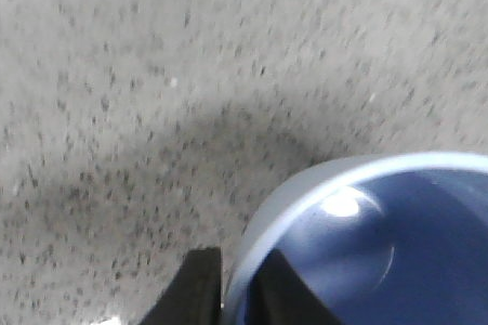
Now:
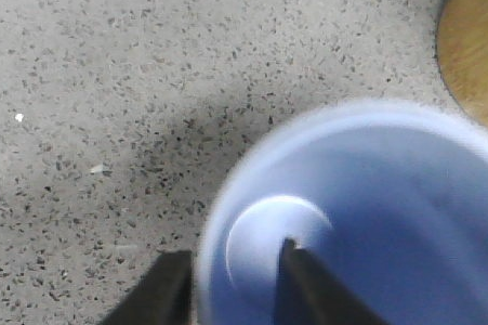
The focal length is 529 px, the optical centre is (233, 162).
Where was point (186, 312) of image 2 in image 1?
on the gripper
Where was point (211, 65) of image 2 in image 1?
out of view
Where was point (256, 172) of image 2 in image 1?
moved
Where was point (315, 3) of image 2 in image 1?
out of view
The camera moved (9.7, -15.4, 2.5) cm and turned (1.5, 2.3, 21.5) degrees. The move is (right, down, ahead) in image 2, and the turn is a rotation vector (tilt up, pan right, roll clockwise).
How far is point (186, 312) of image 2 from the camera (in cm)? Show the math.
Same point in image 1: it moves with the camera, so can't triangulate
Estimated depth ≈ 10.7 cm
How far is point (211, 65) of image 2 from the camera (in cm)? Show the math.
Same point in image 1: out of view, so can't triangulate
Estimated depth ≈ 22.2 cm
